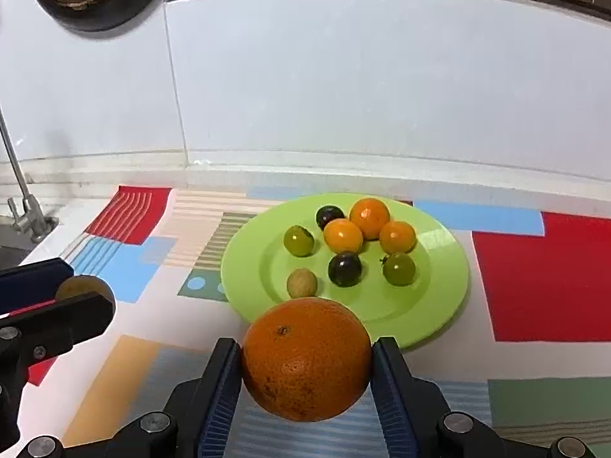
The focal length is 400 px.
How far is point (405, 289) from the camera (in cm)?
33.0
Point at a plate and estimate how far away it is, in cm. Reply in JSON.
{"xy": [259, 265], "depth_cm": 35.7}
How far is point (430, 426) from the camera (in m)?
0.075
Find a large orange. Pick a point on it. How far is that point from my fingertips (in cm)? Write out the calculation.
Where the fingertips would meet: at (308, 350), depth ≈ 12.9 cm
Large orange: at (308, 349), depth ≈ 10.5 cm
Ahead = object depth - fingertip depth = 10.5 - 12.9 = -2.4 cm
Right of the fingertips ≈ 0.0 cm
Down from the fingertips ≈ -0.7 cm
Total distance = √(ahead² + right² + down²) = √((-2.4)² + 0.0² + (-0.7)²) = 2.5 cm
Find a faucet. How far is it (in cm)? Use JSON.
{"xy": [31, 221], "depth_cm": 44.1}
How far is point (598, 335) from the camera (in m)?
0.270
